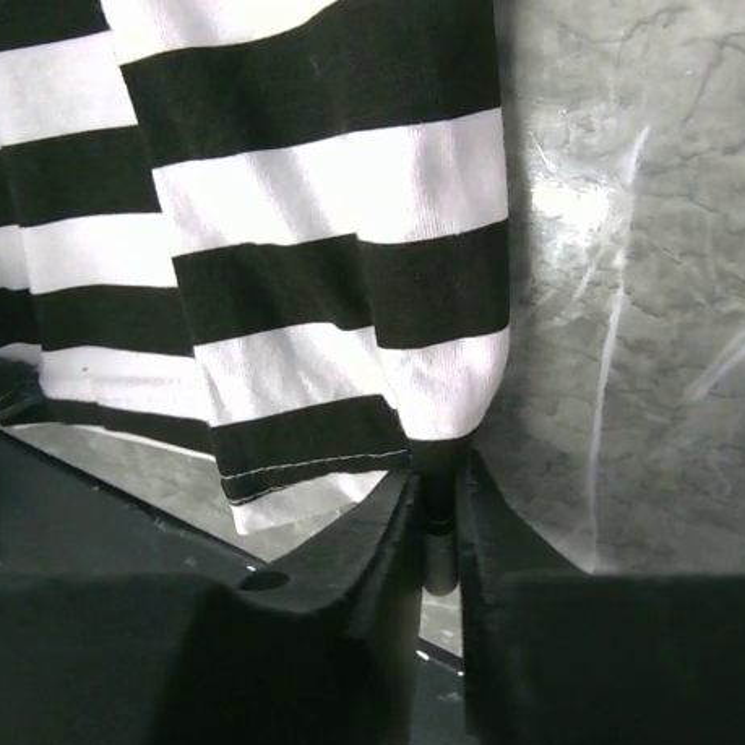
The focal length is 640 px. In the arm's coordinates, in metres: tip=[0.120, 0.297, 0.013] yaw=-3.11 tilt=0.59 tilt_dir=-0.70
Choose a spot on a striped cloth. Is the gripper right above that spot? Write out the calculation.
Striped cloth: pixel (223, 211)
Spot straight below the gripper: (442, 465)
Gap right in the image: about -0.046 m
Gap up in the image: about 0.055 m
Image right, in the arm's axes = (cos(yaw), sin(yaw)) = (cos(-3.11), sin(-3.11)) = (-1.000, -0.032)
Image up, in the arm's axes = (-sin(yaw), cos(yaw)) = (0.032, -1.000)
Move = gap right * image right + gap up * image up = -0.046 * (-1.000, -0.032) + 0.055 * (0.032, -1.000) = (0.048, -0.054) m
New position = tip + move = (0.120, 0.297) + (0.048, -0.054) = (0.168, 0.243) m
Distance to move = sqrt(0.048^2 + (-0.054)^2) = 0.072 m
Lined up (within 0.02 m)? 0.072 >= 0.02, so no
